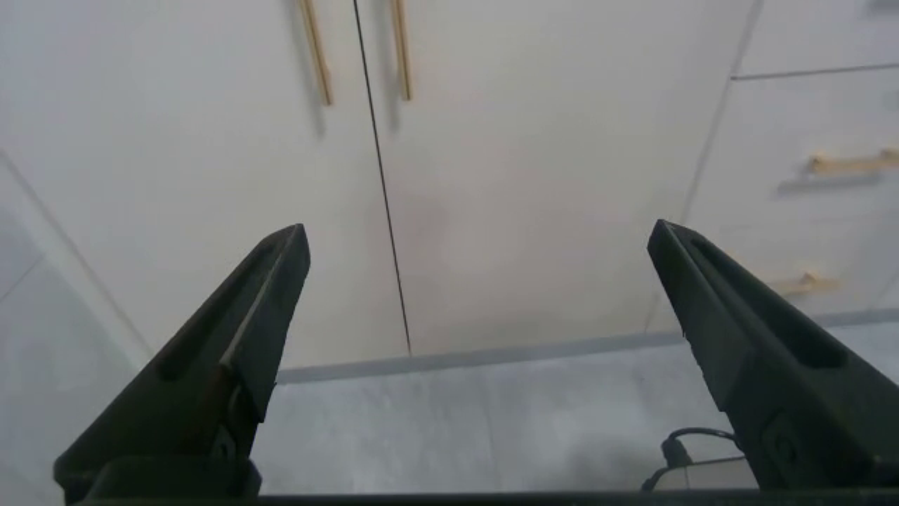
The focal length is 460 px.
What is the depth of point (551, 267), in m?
0.695
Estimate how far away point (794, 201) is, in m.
0.662
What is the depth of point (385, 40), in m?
0.460
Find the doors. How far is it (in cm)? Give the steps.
Location: (547, 167)
Edge pixels: (391, 177), (691, 177)
Span in pixels = 691 - 391 = 300 px
Physical span ~ 40.2 cm
Depth = focal length * physical span / span in pixels = 460 * 40.2 / 300 = 61.6 cm
